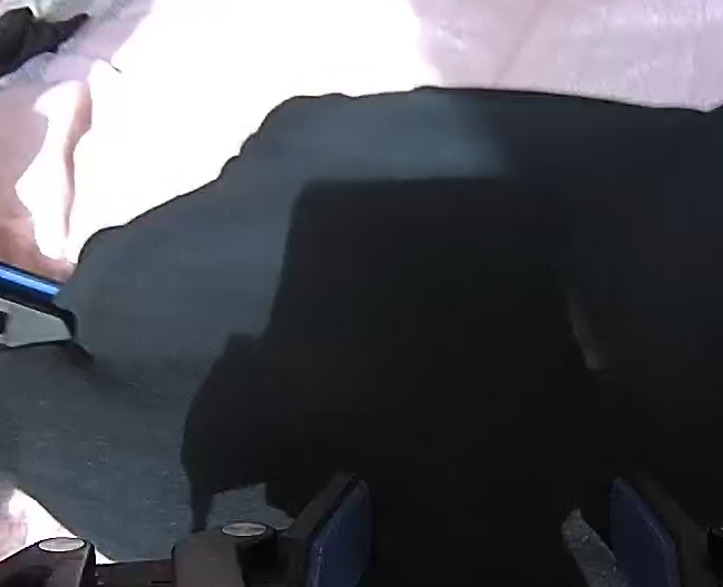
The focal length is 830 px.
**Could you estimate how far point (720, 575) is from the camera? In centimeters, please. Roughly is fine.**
9 centimeters.

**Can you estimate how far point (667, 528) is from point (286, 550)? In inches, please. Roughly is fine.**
2 inches.

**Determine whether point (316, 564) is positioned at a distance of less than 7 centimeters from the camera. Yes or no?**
No.

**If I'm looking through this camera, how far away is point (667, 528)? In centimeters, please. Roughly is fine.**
11 centimeters.

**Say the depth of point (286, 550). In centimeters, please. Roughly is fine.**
10 centimeters.

